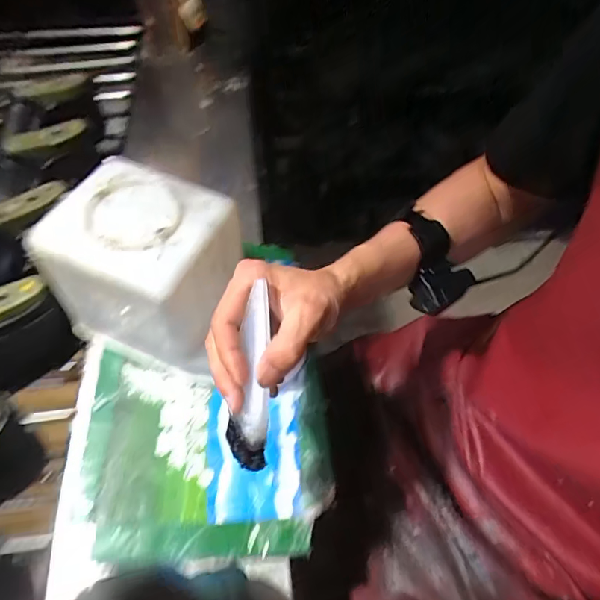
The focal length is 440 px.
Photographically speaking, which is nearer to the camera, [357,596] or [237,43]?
[357,596]

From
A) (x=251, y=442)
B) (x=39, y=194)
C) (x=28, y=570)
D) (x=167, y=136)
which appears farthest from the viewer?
(x=167, y=136)

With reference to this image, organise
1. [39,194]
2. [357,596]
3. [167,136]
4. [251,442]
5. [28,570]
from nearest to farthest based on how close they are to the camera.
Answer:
[251,442] → [28,570] → [357,596] → [39,194] → [167,136]

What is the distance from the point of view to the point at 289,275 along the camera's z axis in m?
0.35

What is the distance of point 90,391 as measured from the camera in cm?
48.1

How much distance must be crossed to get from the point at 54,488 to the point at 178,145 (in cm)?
81.8

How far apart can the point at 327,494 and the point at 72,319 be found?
0.33m

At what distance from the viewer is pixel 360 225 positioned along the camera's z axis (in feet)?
4.96

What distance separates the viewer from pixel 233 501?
424mm

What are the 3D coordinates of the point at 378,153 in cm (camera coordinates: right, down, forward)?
(23.4, -43.6, 132.0)

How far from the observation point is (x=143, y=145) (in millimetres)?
981

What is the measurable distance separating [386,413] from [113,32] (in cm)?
142.4

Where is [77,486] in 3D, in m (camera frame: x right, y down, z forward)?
(-0.215, 0.180, 0.428)

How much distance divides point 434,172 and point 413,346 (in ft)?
3.11

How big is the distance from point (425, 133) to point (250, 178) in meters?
0.53

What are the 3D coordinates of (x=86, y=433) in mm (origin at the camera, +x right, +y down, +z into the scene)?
(-220, 137, 458)

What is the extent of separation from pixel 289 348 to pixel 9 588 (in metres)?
0.38

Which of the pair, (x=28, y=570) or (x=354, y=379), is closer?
(x=28, y=570)

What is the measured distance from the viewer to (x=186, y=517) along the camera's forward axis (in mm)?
409

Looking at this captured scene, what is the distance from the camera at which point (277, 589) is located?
0.39 metres

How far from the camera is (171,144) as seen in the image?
3.430ft

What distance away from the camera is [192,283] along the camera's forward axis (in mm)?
405

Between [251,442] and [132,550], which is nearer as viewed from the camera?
[251,442]
